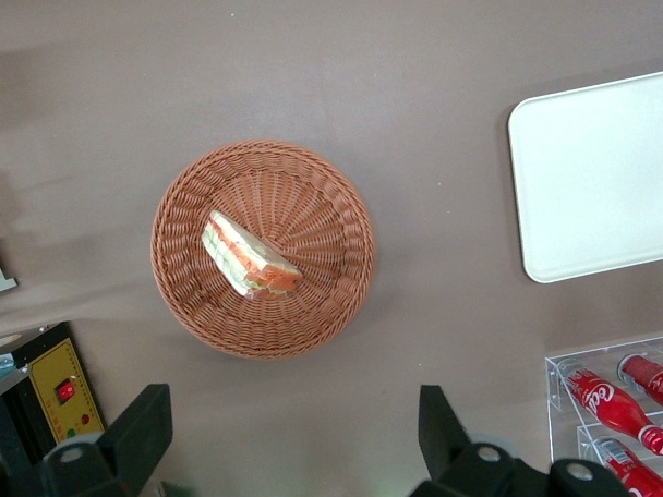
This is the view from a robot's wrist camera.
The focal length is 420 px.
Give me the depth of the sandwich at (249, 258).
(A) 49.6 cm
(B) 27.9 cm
(A)
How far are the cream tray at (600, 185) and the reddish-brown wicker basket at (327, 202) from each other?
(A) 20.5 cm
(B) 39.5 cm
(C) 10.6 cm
(B)
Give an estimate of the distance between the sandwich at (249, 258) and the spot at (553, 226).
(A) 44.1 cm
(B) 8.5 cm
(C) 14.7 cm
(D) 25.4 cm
(A)
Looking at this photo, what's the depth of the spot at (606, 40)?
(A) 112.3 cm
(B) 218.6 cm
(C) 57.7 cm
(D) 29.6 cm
(C)
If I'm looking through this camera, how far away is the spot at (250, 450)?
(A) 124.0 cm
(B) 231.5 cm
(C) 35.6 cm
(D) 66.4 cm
(D)
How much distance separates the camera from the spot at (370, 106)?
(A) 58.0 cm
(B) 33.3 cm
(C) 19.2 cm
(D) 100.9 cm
(A)
